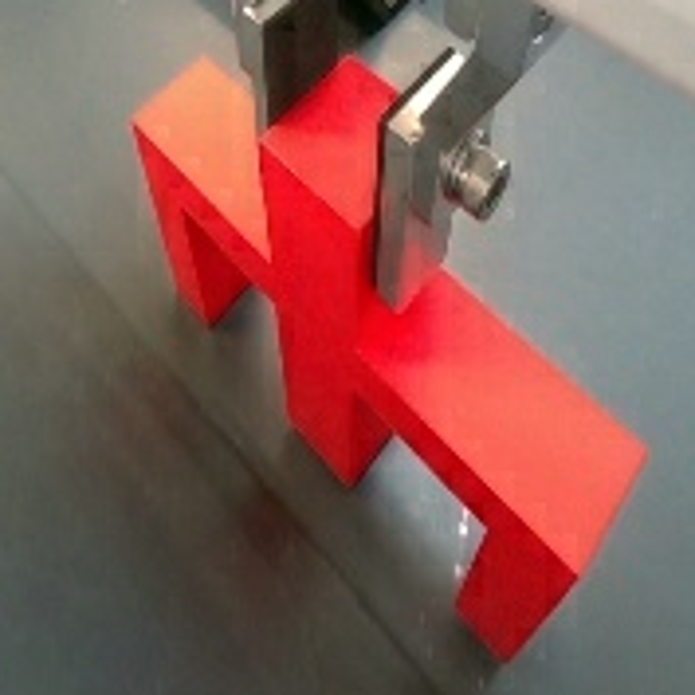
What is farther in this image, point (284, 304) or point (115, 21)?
point (115, 21)

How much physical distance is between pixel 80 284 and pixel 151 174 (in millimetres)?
46

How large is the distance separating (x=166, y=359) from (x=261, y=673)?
0.109 metres

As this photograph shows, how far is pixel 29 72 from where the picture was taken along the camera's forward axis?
0.933ft

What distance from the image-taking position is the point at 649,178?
0.909 feet

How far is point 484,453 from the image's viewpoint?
0.479 ft

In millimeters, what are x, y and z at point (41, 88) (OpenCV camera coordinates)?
(-145, -92, 281)

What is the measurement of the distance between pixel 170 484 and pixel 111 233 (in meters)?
0.110

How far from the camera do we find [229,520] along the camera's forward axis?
0.180 m

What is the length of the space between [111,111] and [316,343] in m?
0.165

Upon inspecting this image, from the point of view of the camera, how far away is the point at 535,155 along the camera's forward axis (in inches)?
10.99

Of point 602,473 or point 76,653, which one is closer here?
point 76,653

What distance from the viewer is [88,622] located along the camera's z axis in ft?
0.430

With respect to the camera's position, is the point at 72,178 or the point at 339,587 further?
the point at 72,178

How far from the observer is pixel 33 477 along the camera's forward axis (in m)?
0.149

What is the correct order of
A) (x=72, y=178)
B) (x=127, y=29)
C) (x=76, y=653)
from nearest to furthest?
(x=76, y=653)
(x=72, y=178)
(x=127, y=29)

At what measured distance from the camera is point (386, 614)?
199mm

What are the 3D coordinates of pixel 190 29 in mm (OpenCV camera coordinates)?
(-79, -119, 300)

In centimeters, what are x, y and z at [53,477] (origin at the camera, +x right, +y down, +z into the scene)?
(-7.6, 2.5, 15.3)

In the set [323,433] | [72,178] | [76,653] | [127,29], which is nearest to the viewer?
[76,653]

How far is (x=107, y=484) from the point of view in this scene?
16.3 cm

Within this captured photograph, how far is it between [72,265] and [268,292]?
0.319 ft

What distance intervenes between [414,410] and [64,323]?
4.84 inches
